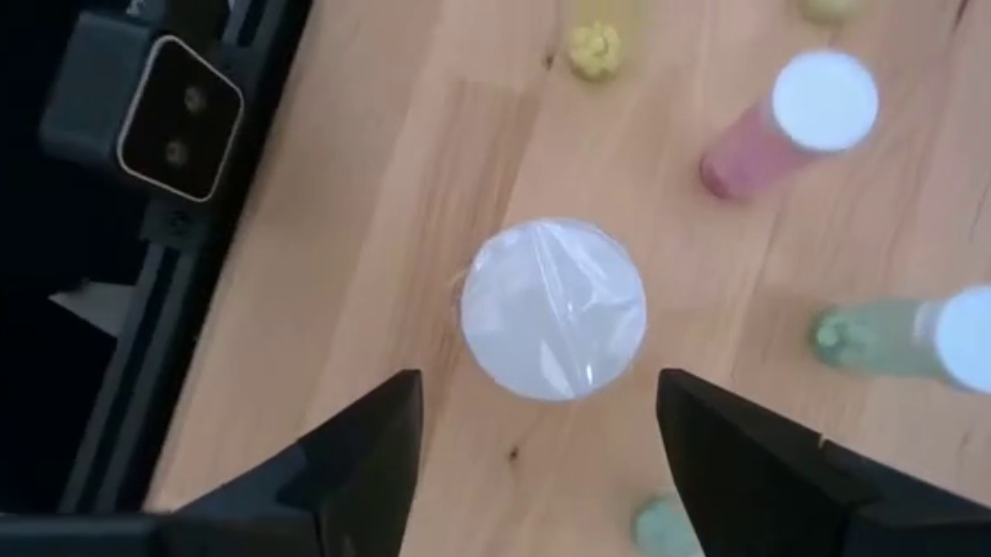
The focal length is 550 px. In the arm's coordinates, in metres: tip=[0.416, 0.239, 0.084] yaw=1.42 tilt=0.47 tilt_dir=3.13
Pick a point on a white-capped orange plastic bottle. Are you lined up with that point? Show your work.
White-capped orange plastic bottle: at (556, 311)
Going straight down, the gripper lands at: (543, 394)
Error right in the picture ≈ 0.003 m
Error up in the picture ≈ 0.020 m
Picture right, in the arm's axes = (cos(yaw), sin(yaw)) = (cos(1.42), sin(1.42)) = (0.150, 0.989)
Picture up, in the arm's axes = (-sin(yaw), cos(yaw)) = (-0.989, 0.150)
Move = error right × picture right + error up × picture up = 0.003 × (0.150, 0.989) + 0.020 × (-0.989, 0.150) = (-0.019, 0.006) m
Goal = tip + move = (0.416, 0.239) + (-0.019, 0.006) = (0.397, 0.245) m
Distance to move = √((-0.019)² + 0.006²) = 0.01992 m
Lined up (within 0.02 m)? 0.01992 < 0.02, so yes
